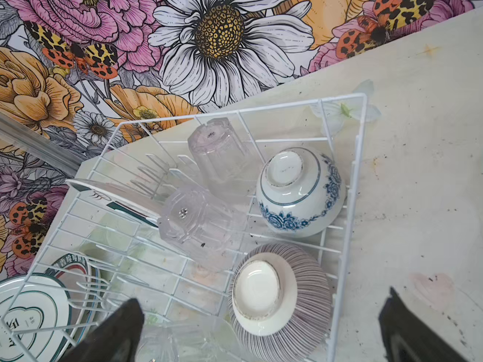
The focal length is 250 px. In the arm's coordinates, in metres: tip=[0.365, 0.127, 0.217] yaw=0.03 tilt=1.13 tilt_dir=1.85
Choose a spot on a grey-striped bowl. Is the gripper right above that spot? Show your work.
Grey-striped bowl: pixel (281, 301)
Spot straight below the gripper: (351, 337)
Gap right in the image ≈ -0.042 m
Gap up in the image ≈ 0.023 m
Image right, in the arm's axes = (cos(yaw), sin(yaw)) = (cos(0.03), sin(0.03)) = (1.000, 0.030)
Image up, in the arm's axes = (-sin(yaw), cos(yaw)) = (-0.030, 1.000)
Move = gap right · image right + gap up · image up = -0.042 · (1.000, 0.030) + 0.023 · (-0.030, 1.000) = (-0.043, 0.022) m
Target = tip + move = (0.365, 0.127) + (-0.043, 0.022) = (0.322, 0.149) m
Length of the move = √((-0.043)² + 0.022²) = 0.048 m
Lined up (within 0.02 m)? 0.048 ≥ 0.02, so no
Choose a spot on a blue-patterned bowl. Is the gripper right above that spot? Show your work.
Blue-patterned bowl: pixel (301, 192)
Spot straight below the gripper: (351, 337)
Gap right in the image ≈ -0.015 m
Gap up in the image ≈ 0.122 m
Image right, in the arm's axes = (cos(yaw), sin(yaw)) = (cos(0.03), sin(0.03)) = (1.000, 0.030)
Image up, in the arm's axes = (-sin(yaw), cos(yaw)) = (-0.030, 1.000)
Move = gap right · image right + gap up · image up = -0.015 · (1.000, 0.030) + 0.122 · (-0.030, 1.000) = (-0.019, 0.122) m
Target = tip + move = (0.365, 0.127) + (-0.019, 0.122) = (0.346, 0.249) m
Length of the move = √((-0.019)² + 0.122²) = 0.123 m
Lined up (within 0.02 m)? 0.123 ≥ 0.02, so no
